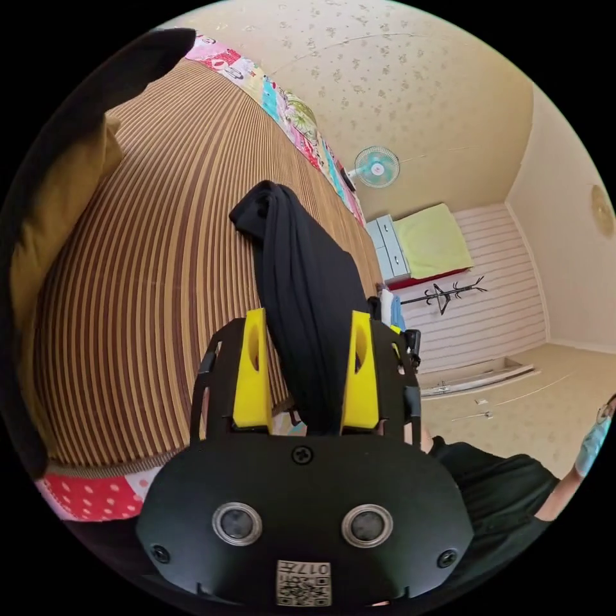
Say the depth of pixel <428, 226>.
2.53 metres
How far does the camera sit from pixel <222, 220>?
0.24 metres
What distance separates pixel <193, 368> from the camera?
0.17 metres
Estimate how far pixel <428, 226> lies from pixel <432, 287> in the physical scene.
1.10 metres
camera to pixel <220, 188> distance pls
0.25 metres
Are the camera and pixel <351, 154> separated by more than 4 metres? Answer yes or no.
no
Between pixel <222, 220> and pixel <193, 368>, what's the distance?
0.22 metres
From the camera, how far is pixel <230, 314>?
0.23 metres
